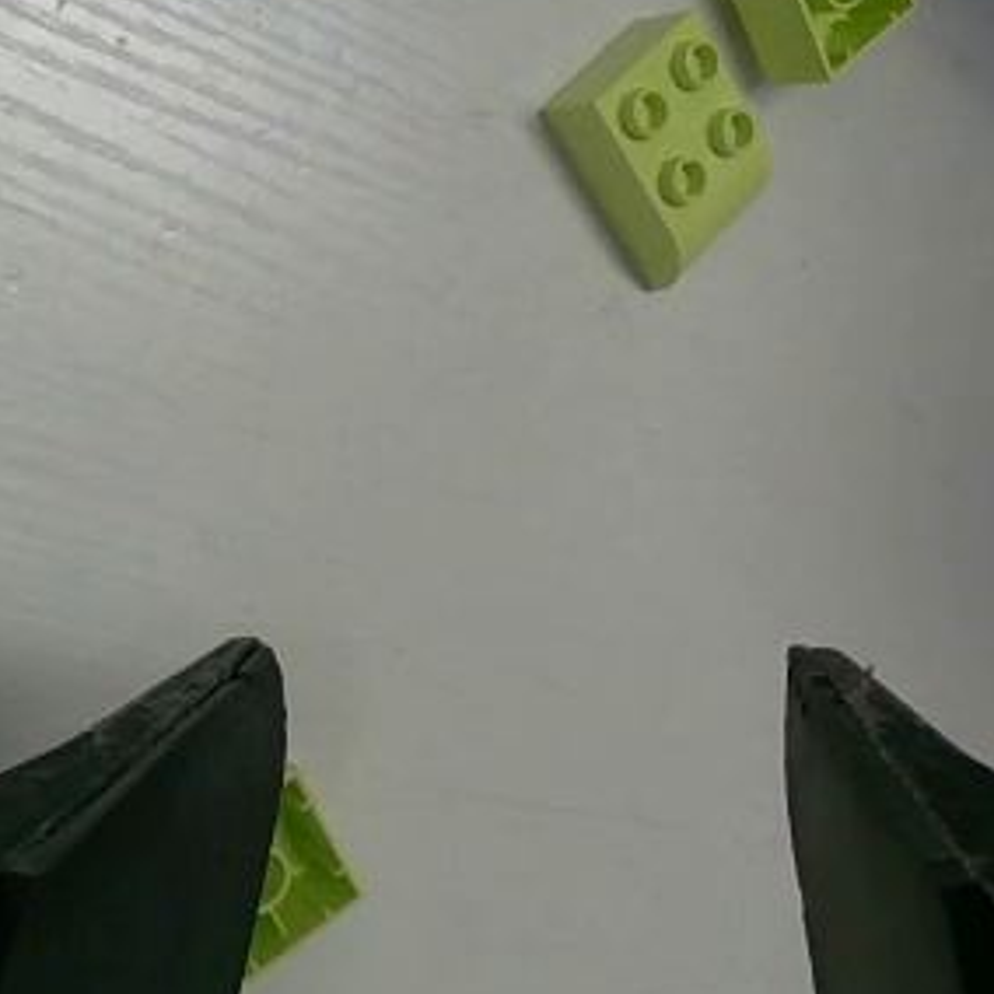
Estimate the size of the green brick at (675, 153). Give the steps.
Actual size ~ 4.3 cm
Endpoints: (609, 48), (722, 229)
Size in the image = sqrt((722 - 609)**2 + (229 - 48)**2) = 213 px
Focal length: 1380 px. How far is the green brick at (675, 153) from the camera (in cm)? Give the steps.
Depth = focal length * actual size / size in the image = 1380 * 4.3 / 213 = 27.9 cm
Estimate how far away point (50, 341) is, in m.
0.229
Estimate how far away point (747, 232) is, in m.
0.313
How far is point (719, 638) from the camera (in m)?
0.331
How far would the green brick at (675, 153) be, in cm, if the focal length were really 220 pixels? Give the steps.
Depth = focal length * actual size / size in the image = 220 * 4.3 / 213 = 4.4 cm
